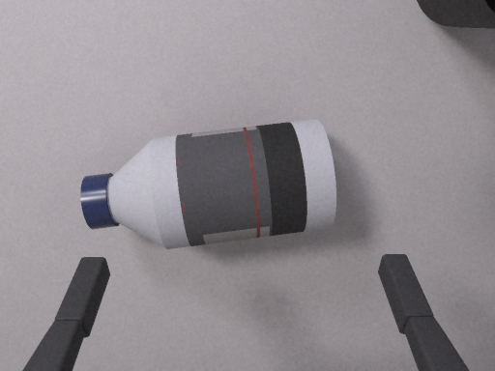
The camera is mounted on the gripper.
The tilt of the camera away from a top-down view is 21°.
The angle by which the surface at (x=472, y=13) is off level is 90°.
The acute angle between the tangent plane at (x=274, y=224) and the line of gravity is 62°.
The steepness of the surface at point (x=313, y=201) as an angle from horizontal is 4°.
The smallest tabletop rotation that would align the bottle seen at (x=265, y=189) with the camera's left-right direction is 6°.
